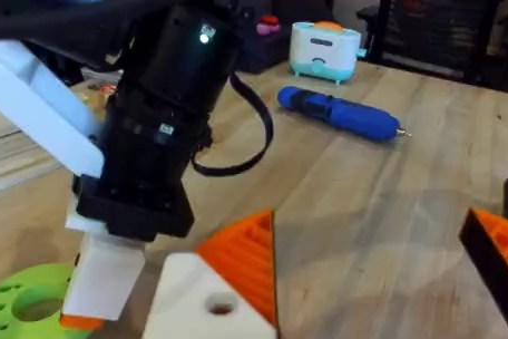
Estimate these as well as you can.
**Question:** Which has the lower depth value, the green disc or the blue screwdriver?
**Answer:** Looking at the green disc and the blue screwdriver, what sits nearer the lens is the green disc.

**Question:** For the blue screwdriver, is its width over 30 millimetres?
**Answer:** Yes

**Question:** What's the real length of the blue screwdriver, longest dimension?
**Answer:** The maximum extent of the blue screwdriver is roughly 221 millimetres.

